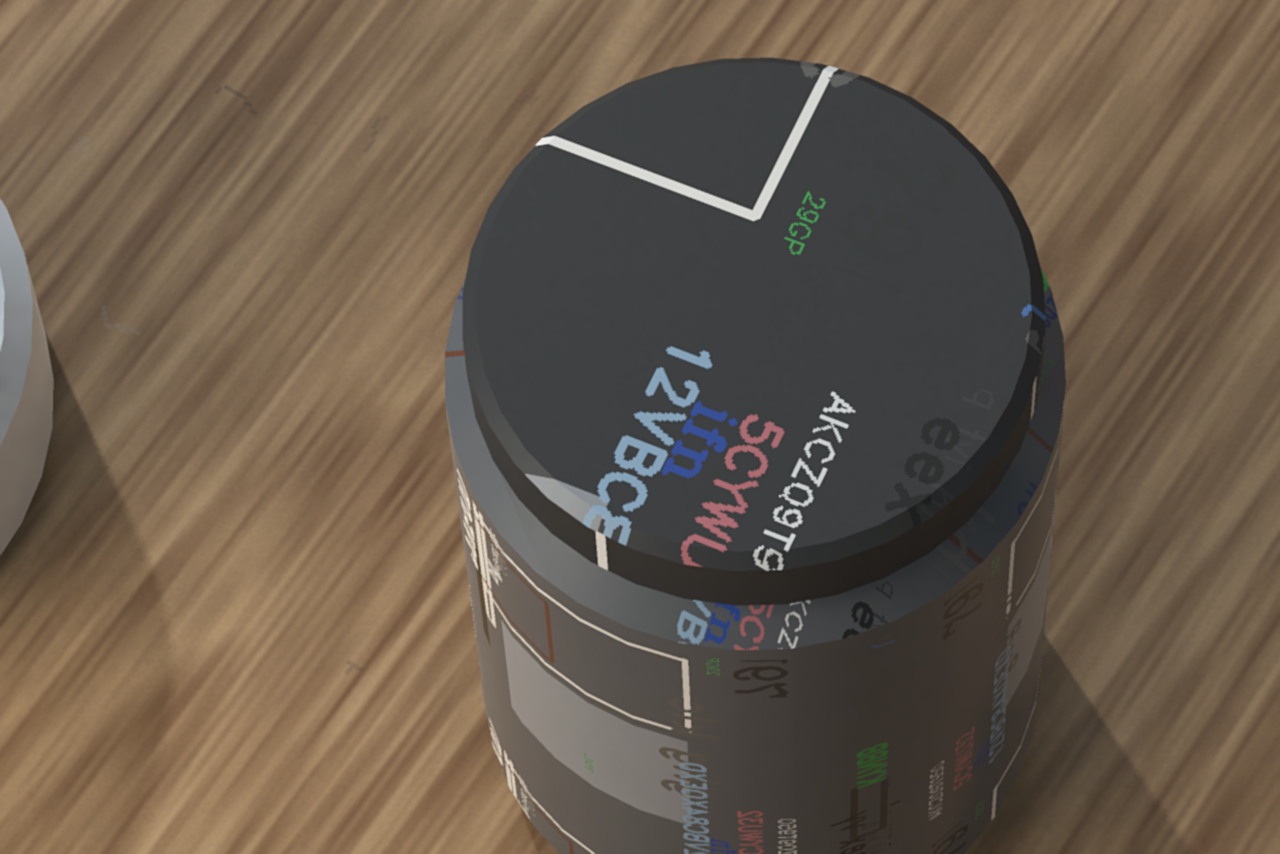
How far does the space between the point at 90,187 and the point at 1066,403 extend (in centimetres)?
16.9

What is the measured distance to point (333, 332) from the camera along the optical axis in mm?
911

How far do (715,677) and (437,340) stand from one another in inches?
6.11

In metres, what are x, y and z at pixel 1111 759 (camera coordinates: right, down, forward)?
(0.075, 0.053, 0.872)

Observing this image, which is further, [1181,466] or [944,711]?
[1181,466]

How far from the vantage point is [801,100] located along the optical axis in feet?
2.55

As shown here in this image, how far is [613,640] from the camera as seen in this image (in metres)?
0.77

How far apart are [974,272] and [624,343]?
5.0 cm

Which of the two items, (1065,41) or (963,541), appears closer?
(963,541)

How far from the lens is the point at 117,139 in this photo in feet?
3.05

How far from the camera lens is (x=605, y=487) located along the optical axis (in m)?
0.75

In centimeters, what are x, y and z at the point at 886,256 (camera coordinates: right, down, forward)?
(3.4, -2.4, 76.5)

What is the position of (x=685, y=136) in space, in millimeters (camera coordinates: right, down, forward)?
(6, -41, 775)

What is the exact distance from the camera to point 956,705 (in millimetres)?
803

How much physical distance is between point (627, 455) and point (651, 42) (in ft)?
0.64

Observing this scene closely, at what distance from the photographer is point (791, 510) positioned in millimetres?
748

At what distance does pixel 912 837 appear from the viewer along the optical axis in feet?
2.74

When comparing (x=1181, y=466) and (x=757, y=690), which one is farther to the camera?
(x=1181, y=466)

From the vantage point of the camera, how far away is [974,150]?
0.77 metres

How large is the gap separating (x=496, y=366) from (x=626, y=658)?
0.153 feet

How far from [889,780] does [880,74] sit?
0.16m
